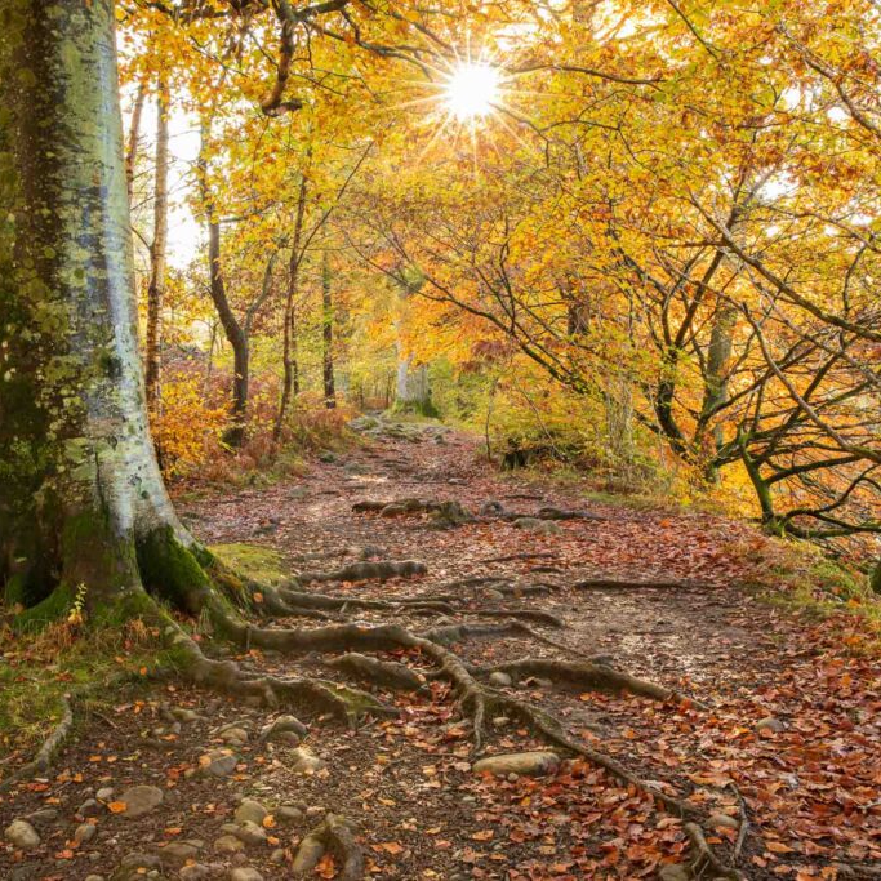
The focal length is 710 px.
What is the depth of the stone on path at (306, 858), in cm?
314.3
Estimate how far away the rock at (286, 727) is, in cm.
421.5
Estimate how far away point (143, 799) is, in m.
3.541
